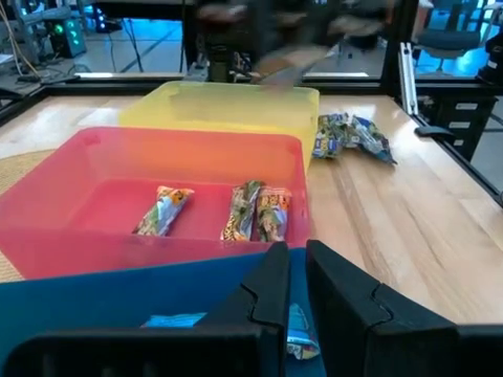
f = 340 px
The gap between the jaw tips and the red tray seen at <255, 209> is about twenty-four centimetres.
